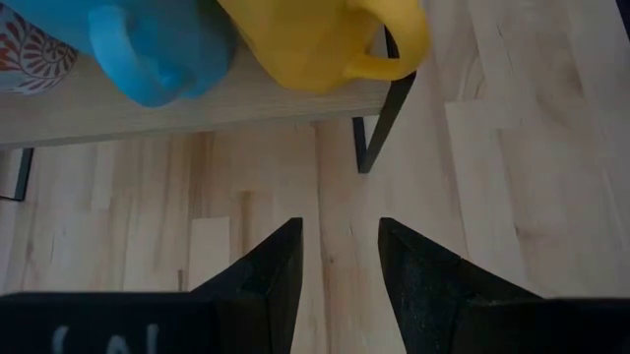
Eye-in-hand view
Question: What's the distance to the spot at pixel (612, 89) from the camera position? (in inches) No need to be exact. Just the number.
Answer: 13

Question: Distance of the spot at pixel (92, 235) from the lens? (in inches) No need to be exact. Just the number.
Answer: 13

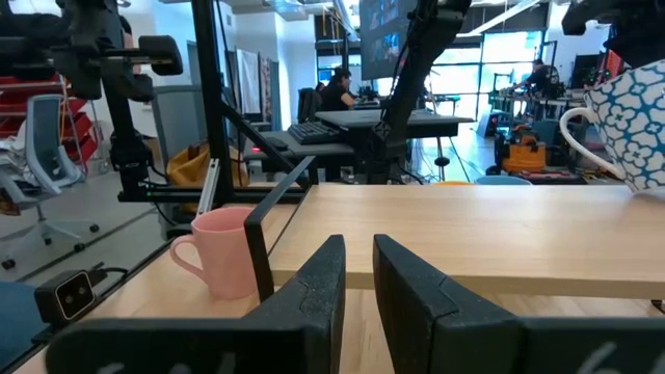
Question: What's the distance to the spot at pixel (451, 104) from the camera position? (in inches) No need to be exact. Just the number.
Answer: 168

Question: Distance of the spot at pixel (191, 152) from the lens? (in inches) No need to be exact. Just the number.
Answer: 64

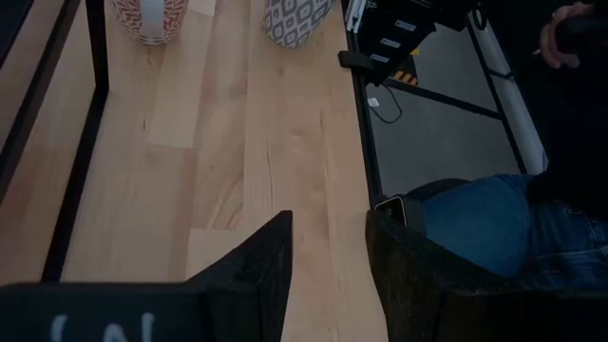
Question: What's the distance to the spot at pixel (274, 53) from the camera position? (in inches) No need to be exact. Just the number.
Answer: 16

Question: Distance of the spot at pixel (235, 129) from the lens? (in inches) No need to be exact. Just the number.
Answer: 13

